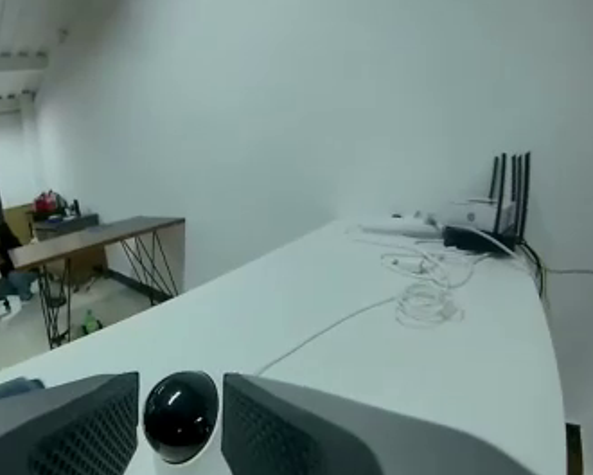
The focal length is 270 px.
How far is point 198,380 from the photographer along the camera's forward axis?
0.15 m

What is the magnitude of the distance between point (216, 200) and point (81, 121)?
1.79 metres

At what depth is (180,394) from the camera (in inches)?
5.28

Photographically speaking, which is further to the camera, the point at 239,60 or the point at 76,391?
the point at 239,60

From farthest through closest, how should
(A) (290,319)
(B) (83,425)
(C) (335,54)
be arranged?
(C) (335,54) → (A) (290,319) → (B) (83,425)

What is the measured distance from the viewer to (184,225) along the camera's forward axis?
4.850 ft

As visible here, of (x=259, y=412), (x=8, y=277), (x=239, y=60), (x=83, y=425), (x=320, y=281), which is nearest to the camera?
(x=83, y=425)

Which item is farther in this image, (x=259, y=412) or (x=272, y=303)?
(x=272, y=303)

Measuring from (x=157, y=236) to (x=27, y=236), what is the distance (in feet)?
9.87

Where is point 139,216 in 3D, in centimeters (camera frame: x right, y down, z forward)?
(-105.8, -15.3, 165.0)

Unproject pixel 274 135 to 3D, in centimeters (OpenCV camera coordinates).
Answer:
(-7.4, -40.7, 108.5)

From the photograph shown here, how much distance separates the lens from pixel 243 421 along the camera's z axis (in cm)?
9.2

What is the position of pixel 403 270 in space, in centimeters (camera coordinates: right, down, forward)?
(21.4, 6.3, 56.8)

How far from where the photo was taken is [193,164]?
133.4cm

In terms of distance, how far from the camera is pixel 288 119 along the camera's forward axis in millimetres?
1040

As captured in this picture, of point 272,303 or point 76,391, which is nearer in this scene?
point 76,391

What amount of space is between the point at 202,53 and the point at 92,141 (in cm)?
144.5

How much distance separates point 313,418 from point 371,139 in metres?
0.96

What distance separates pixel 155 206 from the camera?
1571 mm

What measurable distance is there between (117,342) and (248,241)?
3.156 feet

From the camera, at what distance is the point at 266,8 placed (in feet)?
3.04

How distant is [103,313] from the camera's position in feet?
5.34

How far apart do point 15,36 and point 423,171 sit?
356.8 centimetres
